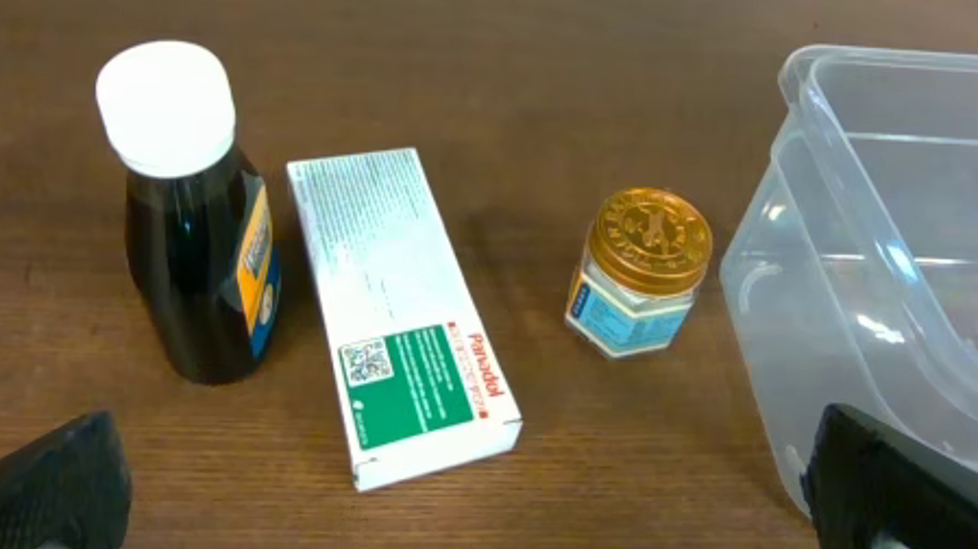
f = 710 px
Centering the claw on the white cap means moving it 7.4 centimeters to the left and 1.8 centimeters up.
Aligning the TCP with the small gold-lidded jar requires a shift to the right.
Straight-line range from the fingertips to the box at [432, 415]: 11.6 centimeters.
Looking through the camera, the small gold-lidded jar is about 22.6 centimeters away.
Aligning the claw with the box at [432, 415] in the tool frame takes 1.1 centimeters to the left and 7.6 centimeters down.
